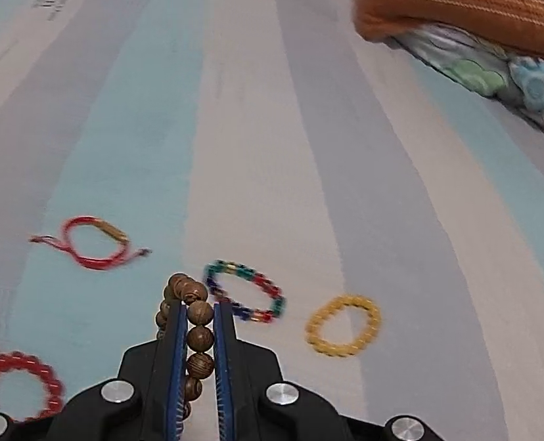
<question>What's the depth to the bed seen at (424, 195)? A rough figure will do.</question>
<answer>About 49 centimetres.</answer>
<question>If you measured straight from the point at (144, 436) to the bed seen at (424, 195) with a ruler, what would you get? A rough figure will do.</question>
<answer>My estimate is 48 centimetres.</answer>
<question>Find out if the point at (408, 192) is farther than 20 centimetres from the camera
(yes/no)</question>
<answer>yes</answer>
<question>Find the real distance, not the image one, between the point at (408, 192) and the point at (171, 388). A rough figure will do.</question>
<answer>Just about 46 centimetres.</answer>
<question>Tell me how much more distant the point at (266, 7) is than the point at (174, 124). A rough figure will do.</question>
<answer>Approximately 31 centimetres.</answer>
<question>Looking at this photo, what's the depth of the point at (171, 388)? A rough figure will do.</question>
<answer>Estimated at 7 centimetres.</answer>
